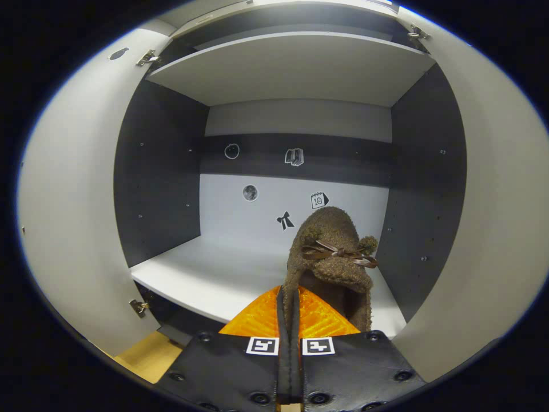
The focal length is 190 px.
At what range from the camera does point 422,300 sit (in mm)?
147

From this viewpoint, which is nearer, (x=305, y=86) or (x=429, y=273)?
(x=429, y=273)

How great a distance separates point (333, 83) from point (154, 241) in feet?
1.817

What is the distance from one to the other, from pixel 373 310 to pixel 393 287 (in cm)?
7.3

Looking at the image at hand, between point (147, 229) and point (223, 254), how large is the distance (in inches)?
7.97

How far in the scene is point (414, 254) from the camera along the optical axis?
208 millimetres

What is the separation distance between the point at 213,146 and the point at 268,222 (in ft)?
0.923

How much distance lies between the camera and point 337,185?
40.5 centimetres

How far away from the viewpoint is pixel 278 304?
0.108 m

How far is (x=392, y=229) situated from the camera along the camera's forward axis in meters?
0.323

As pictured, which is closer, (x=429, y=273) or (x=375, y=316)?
(x=429, y=273)

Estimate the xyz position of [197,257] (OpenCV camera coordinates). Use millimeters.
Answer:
(-188, 137, 397)

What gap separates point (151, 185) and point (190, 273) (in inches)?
8.98

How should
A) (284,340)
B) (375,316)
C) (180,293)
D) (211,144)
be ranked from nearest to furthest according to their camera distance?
(284,340) < (375,316) < (180,293) < (211,144)

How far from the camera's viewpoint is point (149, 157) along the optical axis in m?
0.314

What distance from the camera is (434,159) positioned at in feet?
0.562

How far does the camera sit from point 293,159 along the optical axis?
0.418m

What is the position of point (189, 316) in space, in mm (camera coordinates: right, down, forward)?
(-235, 328, 366)

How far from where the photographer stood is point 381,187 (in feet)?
1.240

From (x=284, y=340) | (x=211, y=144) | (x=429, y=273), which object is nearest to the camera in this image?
(x=284, y=340)

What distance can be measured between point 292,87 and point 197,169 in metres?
0.348

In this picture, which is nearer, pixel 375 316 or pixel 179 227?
pixel 375 316

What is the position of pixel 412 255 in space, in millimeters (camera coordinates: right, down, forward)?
(213, 87, 215)
